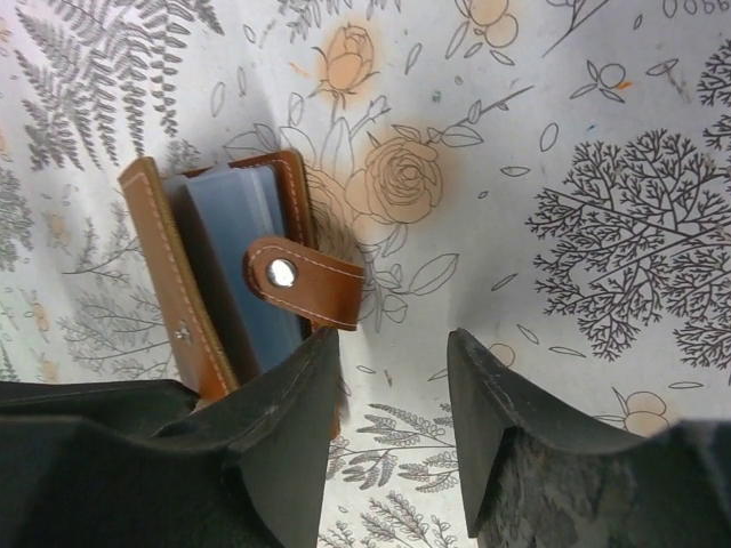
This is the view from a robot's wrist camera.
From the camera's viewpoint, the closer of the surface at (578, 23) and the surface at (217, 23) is the surface at (578, 23).
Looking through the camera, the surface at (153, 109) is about 20 centimeters away.
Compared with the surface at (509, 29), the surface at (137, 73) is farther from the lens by 7 centimeters.
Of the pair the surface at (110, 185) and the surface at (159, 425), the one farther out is the surface at (110, 185).
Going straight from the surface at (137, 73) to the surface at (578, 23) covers 16 centimeters.
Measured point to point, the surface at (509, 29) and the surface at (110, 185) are 18 centimeters apart.
